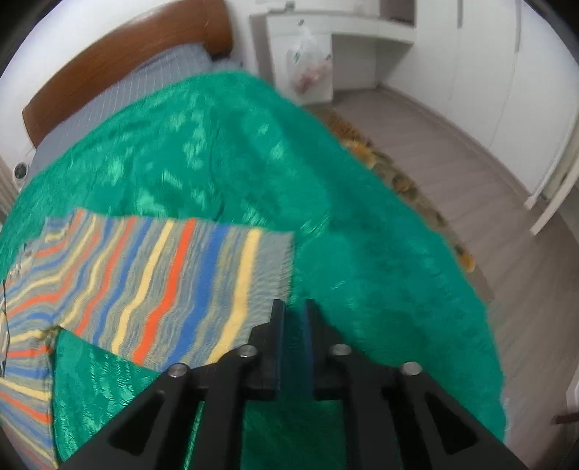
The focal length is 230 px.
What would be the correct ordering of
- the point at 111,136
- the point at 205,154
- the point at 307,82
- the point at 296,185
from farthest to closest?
the point at 307,82
the point at 111,136
the point at 205,154
the point at 296,185

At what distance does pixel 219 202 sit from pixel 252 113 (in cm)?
21.5

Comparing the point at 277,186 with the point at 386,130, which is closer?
the point at 277,186

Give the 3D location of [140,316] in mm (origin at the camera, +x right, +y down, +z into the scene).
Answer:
(-111, 59, 135)

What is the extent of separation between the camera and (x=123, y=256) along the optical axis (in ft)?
0.556

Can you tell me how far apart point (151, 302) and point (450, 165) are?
1493 millimetres

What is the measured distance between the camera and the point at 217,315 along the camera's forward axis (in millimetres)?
131

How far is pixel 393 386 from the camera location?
0.059m

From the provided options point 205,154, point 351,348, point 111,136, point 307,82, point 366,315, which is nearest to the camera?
point 351,348

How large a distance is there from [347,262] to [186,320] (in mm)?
113

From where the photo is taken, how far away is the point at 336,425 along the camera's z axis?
8.6 cm

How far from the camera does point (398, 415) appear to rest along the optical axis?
0.164ft

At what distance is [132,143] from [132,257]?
12.24 inches

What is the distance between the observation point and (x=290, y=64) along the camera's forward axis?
3.503 feet

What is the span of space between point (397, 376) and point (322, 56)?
1.525 m

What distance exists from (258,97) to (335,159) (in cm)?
29.4

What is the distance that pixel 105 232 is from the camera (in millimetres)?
200

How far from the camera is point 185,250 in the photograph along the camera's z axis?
6.44 inches

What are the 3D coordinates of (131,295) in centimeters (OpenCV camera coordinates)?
(-12.7, 4.6, 14.6)

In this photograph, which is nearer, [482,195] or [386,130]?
[482,195]

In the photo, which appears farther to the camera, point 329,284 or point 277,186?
point 277,186

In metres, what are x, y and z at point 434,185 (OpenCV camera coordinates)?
(0.744, -0.264, 0.983)

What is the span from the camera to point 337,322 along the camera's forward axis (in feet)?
0.399
